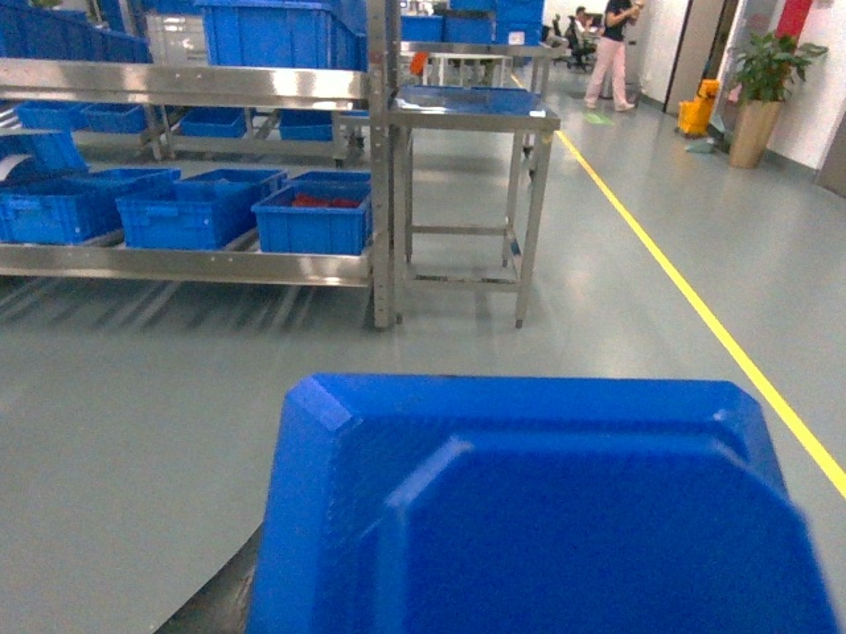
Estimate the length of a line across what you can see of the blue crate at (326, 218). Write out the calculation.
Actual span ≈ 35.1 cm
Edge pixels: (256, 215), (367, 220)
Span in the image = √((367 − 256)² + (220 − 215)²) = 111 px
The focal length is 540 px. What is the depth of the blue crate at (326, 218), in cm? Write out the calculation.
Depth = focal length × actual span / span in the image = 540 × 35.1 / 111 = 170.8 cm
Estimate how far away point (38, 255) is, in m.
1.73
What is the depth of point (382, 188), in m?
1.73
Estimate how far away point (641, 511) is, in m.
0.06
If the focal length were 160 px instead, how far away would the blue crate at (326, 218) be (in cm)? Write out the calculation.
Depth = focal length × actual span / span in the image = 160 × 35.1 / 111 = 50.6 cm
